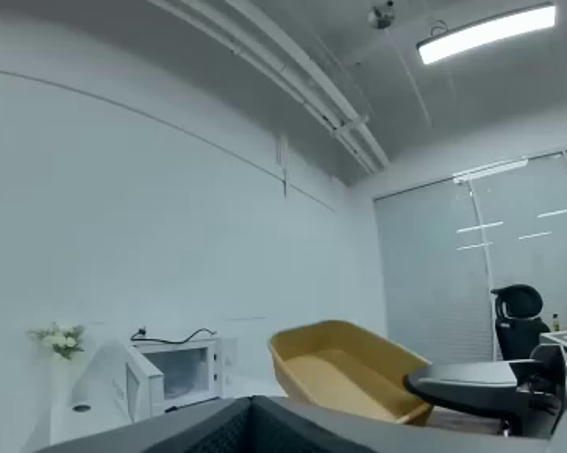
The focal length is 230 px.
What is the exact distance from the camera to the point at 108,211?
1.007 meters

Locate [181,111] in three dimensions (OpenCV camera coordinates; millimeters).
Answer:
(-687, -837, 1545)

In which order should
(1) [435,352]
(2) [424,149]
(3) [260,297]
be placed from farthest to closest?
(2) [424,149] → (1) [435,352] → (3) [260,297]

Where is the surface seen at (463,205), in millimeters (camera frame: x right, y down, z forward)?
(2070, -316, 2475)

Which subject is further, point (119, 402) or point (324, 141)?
point (324, 141)

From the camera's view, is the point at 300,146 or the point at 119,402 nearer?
the point at 119,402

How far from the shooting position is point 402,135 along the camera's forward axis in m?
3.146

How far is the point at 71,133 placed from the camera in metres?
0.939

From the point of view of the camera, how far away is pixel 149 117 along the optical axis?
1329 millimetres

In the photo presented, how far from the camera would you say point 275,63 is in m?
1.755

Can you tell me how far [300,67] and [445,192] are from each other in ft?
6.902

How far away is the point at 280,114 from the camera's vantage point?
257.5cm

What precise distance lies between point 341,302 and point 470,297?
1.458 metres

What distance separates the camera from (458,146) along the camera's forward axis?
264.4 centimetres

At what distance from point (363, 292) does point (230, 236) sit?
2.075m

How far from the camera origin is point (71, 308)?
29.26 inches

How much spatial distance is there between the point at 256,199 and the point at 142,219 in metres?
0.919
